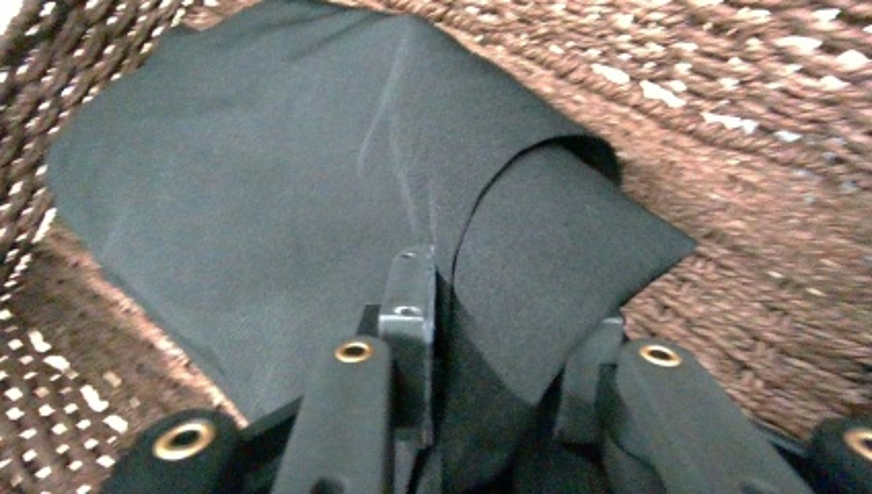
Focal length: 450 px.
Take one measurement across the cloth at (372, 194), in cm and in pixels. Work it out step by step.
True size ≈ 12.0 cm
Endpoints: (214, 379), (486, 63)
Size in pixels = √((486 − 214)² + (379 − 63)²) = 417 px
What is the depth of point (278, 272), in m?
0.125
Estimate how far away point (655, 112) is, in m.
0.181
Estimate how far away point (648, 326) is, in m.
0.165
